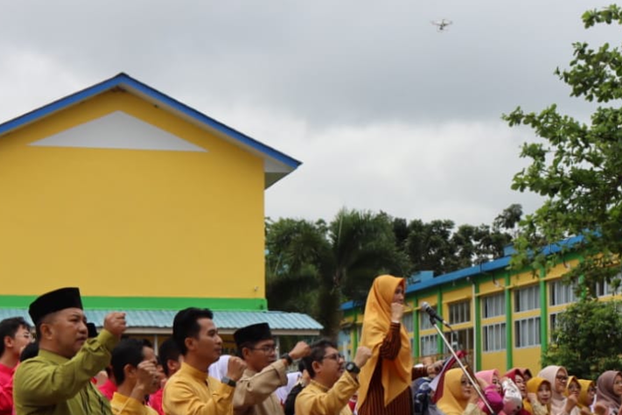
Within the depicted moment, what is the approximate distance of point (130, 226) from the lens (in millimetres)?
27124

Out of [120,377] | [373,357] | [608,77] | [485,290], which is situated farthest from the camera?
[485,290]

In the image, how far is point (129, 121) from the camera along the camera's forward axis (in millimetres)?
27612

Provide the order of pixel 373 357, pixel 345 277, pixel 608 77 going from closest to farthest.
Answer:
1. pixel 373 357
2. pixel 608 77
3. pixel 345 277

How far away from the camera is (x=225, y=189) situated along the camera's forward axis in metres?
27.8

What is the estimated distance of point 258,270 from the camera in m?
27.8

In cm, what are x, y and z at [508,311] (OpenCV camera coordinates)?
(689, 361, 4520)

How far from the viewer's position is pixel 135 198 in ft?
89.5

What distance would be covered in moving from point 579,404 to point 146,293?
15290mm

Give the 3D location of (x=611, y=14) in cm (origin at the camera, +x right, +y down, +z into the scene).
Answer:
(572, -365, 2509)

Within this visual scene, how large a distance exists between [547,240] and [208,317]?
18179mm

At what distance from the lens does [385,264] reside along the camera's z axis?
121ft

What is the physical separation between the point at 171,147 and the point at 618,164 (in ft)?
30.9

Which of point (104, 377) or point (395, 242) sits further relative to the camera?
point (395, 242)

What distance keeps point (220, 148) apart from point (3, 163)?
448 cm

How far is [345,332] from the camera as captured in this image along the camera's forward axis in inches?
2239

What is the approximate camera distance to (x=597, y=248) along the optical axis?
973 inches

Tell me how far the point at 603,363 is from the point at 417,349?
77.7 ft

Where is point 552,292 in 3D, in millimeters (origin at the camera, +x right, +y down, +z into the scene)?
(7801, 2754, 41962)

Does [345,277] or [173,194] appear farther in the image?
[345,277]

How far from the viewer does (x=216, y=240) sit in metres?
27.6

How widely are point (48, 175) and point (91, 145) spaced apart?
109 centimetres
